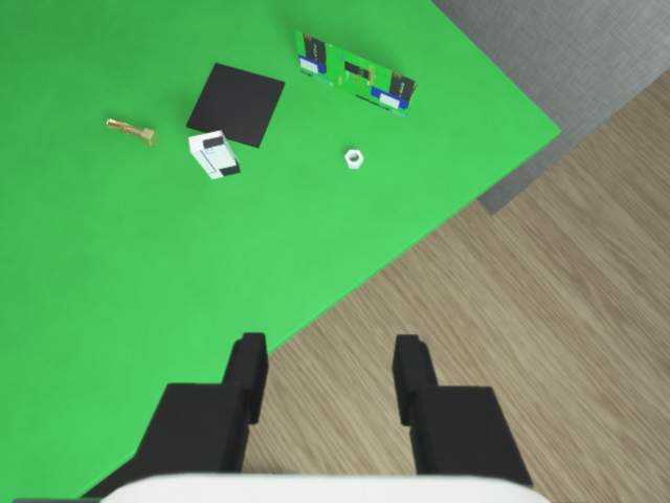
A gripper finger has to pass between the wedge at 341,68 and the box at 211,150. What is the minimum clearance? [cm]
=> 12.1
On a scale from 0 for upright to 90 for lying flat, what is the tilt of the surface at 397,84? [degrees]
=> 0
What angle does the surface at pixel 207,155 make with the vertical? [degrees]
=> 0
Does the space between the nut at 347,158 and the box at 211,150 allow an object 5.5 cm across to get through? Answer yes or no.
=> Yes.
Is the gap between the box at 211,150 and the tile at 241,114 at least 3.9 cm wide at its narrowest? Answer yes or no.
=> No.
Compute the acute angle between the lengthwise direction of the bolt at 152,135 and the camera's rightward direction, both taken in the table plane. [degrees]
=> 22
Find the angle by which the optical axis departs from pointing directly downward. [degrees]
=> 14
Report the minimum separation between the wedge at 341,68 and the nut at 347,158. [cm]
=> 5.9
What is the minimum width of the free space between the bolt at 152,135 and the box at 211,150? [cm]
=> 6.2
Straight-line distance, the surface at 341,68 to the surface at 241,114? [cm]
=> 11.3
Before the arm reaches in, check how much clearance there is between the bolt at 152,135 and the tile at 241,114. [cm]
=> 2.7
